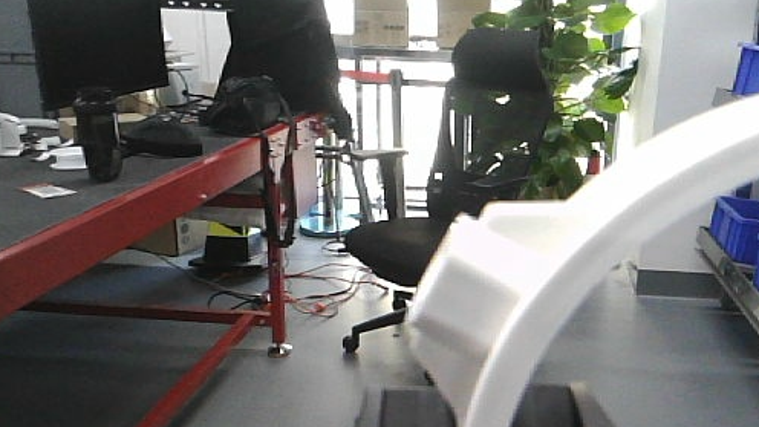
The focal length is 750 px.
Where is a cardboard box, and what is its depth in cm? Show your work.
Position in the image: (378, 14)
Edges: (355, 13), (407, 13)
Apparent span = 407 - 355 = 52 px
Actual span ≈ 23.3 cm
Depth = focal length · actual span / apparent span = 750 · 23.3 / 52 = 336.1 cm
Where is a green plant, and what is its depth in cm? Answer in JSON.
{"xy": [576, 16], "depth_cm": 324.6}
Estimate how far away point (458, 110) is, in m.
2.89
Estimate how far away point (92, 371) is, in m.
2.44
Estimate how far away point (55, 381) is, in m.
2.37
